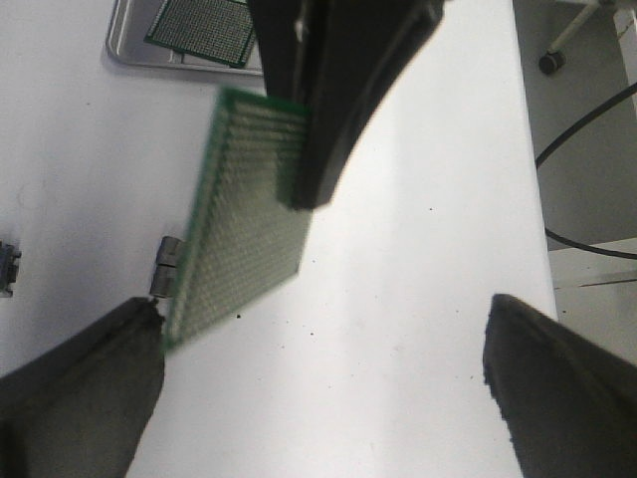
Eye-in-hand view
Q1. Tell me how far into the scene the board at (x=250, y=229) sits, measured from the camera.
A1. Around 5 inches.

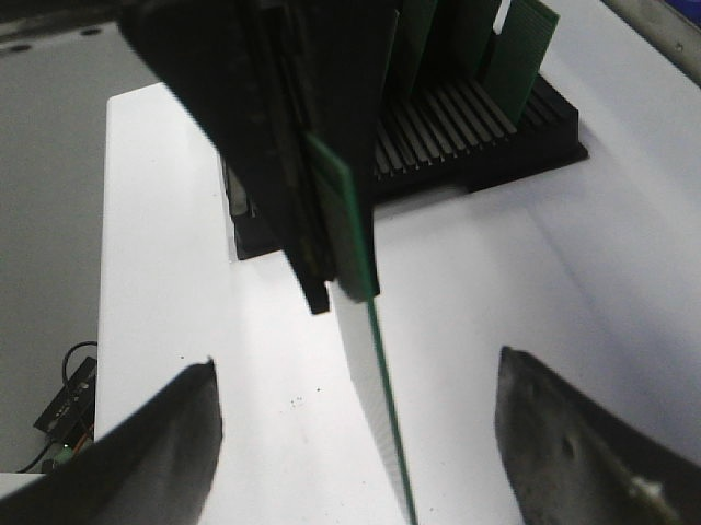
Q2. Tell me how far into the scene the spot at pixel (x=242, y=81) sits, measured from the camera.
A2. Around 4 inches.

